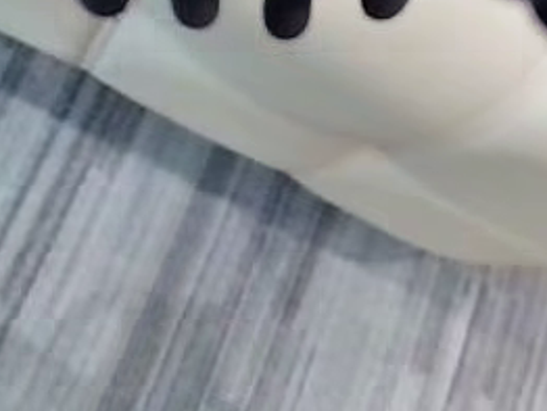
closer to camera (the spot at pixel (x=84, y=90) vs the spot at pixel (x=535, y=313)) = The spot at pixel (x=84, y=90).
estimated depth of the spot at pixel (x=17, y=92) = 0.551 m.
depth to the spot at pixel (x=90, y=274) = 0.566 m.
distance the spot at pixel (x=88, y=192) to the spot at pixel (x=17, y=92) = 0.108 m.
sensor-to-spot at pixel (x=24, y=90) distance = 0.554 m.
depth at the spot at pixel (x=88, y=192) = 0.570 m.
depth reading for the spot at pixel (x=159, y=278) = 0.592 m.
